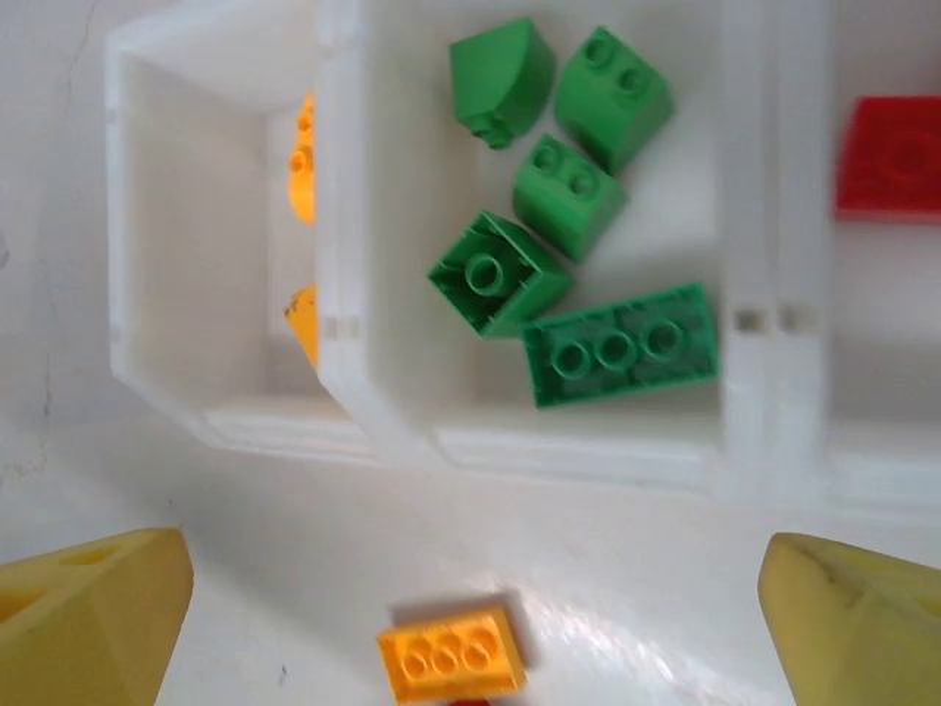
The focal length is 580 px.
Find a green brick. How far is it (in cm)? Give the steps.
Pixel: (649, 344)
Edge pixels: (612, 304), (629, 393)
Span in the image = sqrt((629 - 612)^2 + (393 - 304)^2) = 91 px
Actual span ≈ 3.1 cm
Distance = focal length * actual span / span in the image = 580 * 3.1 / 91 = 19.8 cm
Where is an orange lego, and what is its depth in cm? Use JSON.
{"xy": [459, 655], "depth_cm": 24.5}
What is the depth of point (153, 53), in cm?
22.9
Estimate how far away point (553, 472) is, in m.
0.20
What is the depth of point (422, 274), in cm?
20.3
